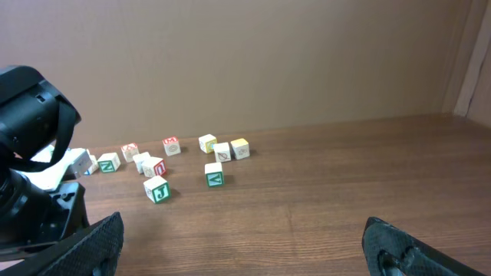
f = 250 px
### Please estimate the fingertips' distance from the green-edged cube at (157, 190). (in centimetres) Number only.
34.7

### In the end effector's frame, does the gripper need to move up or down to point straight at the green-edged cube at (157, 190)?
down

